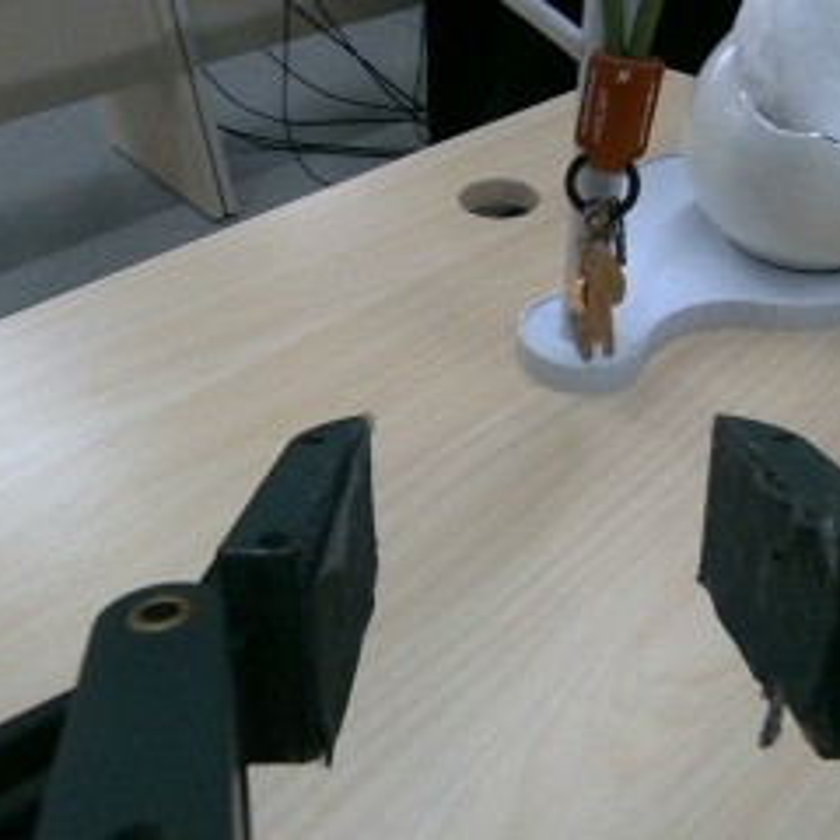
<question>If this photo were cropped to just its left half, would most of the white stand at <701, 288> survive the crop? Return JSON.</question>
<answer>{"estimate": "no"}</answer>
<question>If this photo were printed on thin paper and viewed from the back against a light, which side would the orange tag at <621, 96> be on, left or right? Return JSON.</question>
<answer>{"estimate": "left"}</answer>
<question>If I add a logo on one half, which half keeps it off the part of the white stand at <701, 288>, left or right? Return JSON.</question>
<answer>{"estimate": "left"}</answer>
<question>If the orange tag at <621, 96> were pushed a little toward the right edge of the frame, would it get farther from the centre? Return JSON.</question>
<answer>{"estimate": "yes"}</answer>
